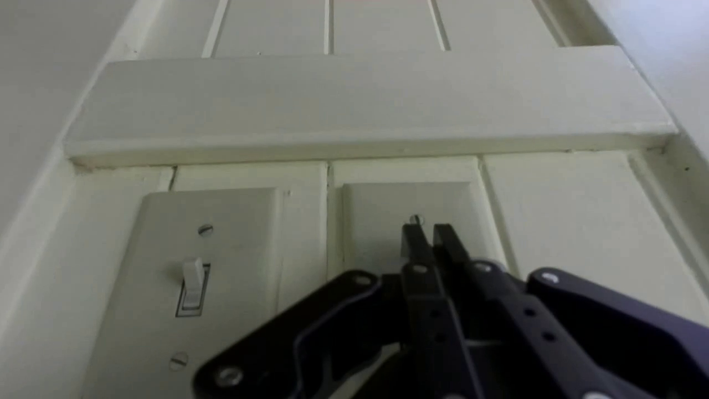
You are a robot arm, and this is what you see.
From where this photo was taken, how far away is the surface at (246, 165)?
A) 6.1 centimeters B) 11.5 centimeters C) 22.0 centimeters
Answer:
C
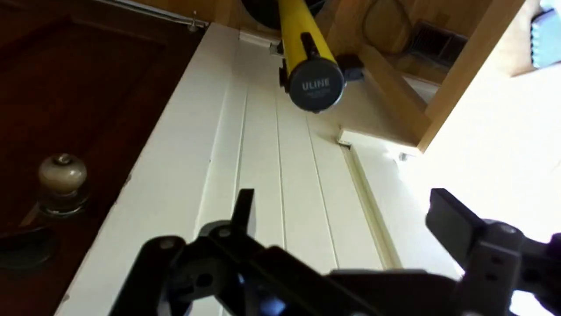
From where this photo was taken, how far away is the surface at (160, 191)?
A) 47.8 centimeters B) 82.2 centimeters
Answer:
A
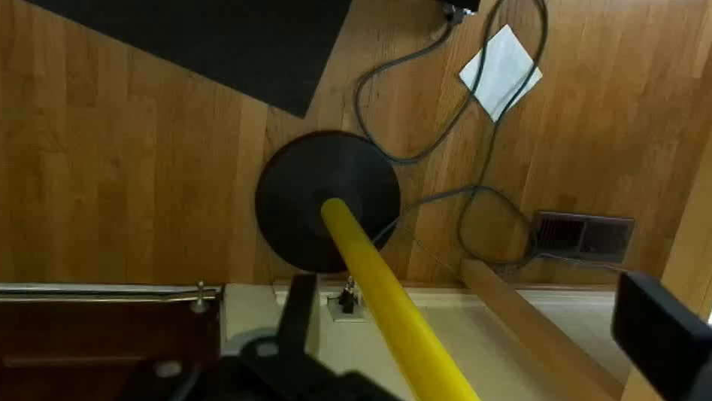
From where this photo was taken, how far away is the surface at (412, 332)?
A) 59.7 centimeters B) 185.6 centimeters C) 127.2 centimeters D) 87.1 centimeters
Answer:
D
